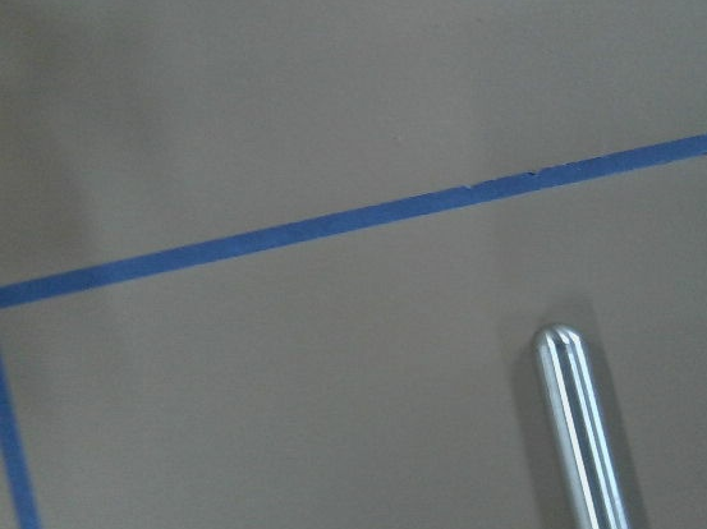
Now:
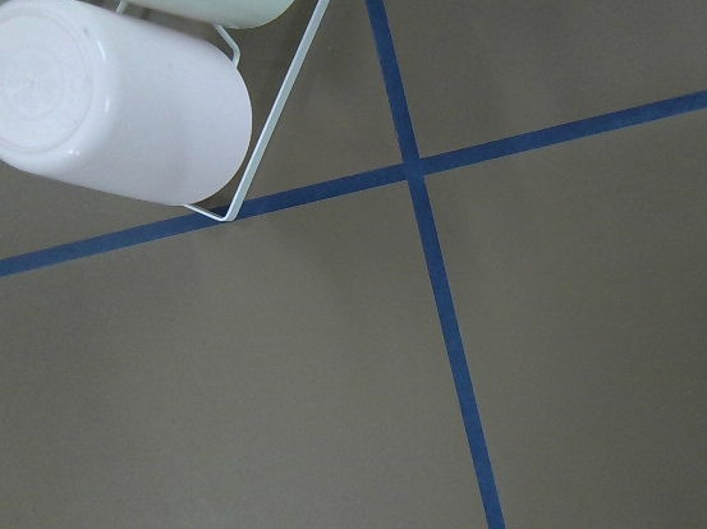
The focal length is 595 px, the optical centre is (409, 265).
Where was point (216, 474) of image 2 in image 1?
out of view
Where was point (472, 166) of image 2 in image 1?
[53, 300]
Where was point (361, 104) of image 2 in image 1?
out of view
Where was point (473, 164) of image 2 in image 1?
[55, 297]
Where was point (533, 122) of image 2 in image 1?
[132, 246]
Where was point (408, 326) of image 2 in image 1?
out of view
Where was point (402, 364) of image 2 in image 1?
out of view
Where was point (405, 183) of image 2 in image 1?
out of view
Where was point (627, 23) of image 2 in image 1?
[247, 132]
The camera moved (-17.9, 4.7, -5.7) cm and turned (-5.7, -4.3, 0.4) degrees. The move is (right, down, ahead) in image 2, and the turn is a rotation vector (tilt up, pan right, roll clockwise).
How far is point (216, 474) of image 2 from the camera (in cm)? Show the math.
Match in image 1: out of view, so can't triangulate
Depth by eye ≈ 35.7 cm
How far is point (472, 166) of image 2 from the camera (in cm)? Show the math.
Match in image 1: (53, 300)
Lens distortion: small
Corrected for the turn = (53, 300) rotated by (5.7, 4.3, -0.4) degrees = (112, 243)
Disparity in x = 112 − 472 = -360 px
Pixels from centre = 112 − 409 = -297 px
Depth = (focal length × move right − pixels from centre × move ahead) / disparity = (595 × (-17.9) − (-297) × (-5.7)) / (-360) = (-10650.5 − 1692.9) / (-360) = -12343.4 / (-360) = 34.3 cm
